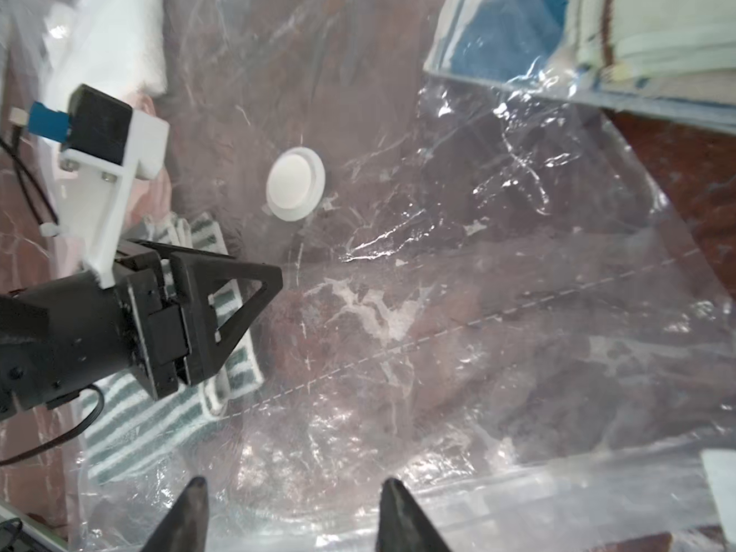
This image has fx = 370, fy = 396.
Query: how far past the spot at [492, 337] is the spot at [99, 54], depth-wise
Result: Around 11.8 cm.
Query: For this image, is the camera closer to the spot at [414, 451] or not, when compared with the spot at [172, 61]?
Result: Yes.
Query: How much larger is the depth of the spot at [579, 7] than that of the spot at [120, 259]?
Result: Around 2.9 cm.
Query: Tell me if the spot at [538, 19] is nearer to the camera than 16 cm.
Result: No.
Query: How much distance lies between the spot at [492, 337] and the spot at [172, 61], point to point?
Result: Around 39.9 cm.
